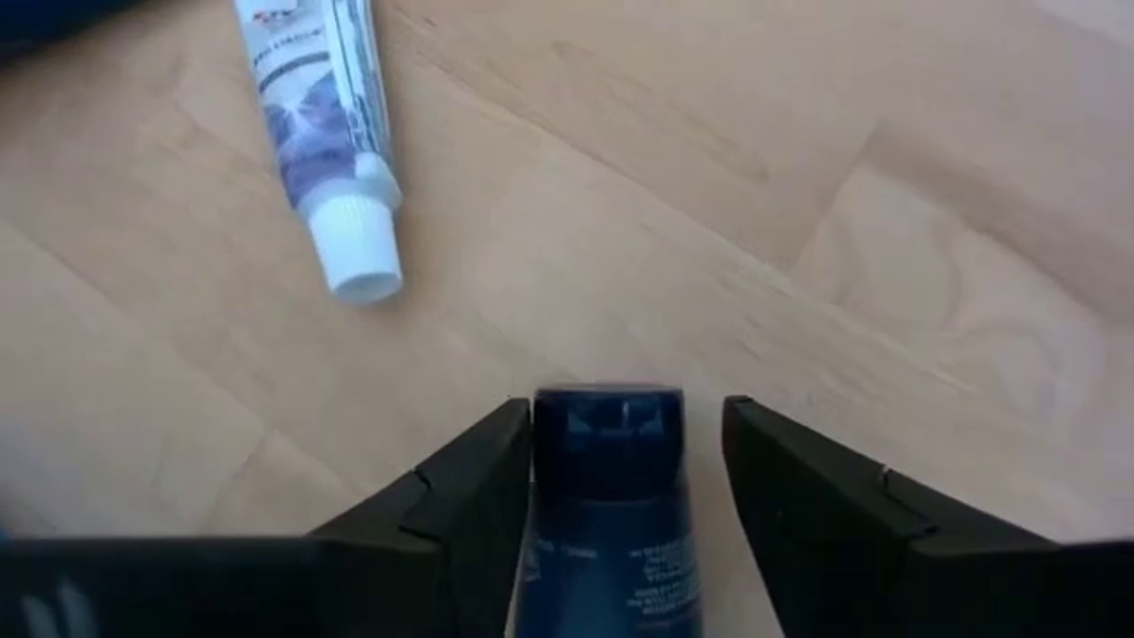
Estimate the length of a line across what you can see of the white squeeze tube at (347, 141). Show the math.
Real size ≈ 2.5 cm
Edge pixels: (277, 157), (390, 132)
Size in pixels = sqrt((390 - 277)^2 + (157 - 132)^2) = 116 px
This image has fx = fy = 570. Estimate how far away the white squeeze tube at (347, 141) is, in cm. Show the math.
Depth = focal length * real size / size in pixels = 570 * 2.5 / 116 = 12.3 cm
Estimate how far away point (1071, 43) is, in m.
0.136
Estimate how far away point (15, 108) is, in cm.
15.4
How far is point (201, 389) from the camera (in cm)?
13.3
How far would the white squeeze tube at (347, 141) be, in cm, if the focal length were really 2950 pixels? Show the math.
Depth = focal length * real size / size in pixels = 2950 * 2.5 / 116 = 63.6 cm
